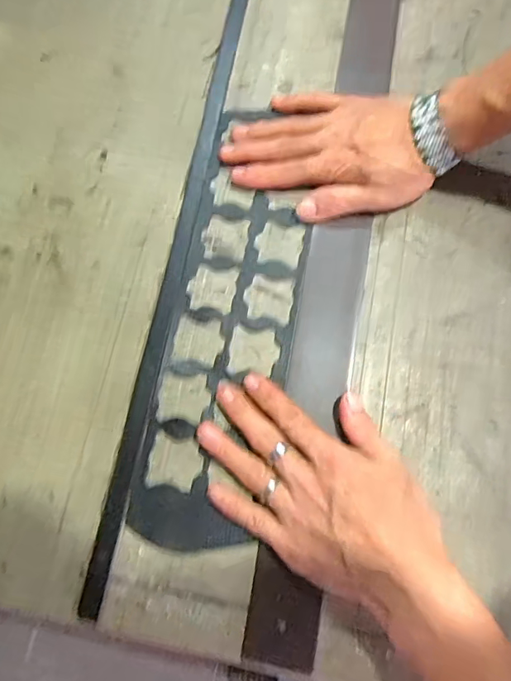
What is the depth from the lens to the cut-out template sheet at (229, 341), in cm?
38.6
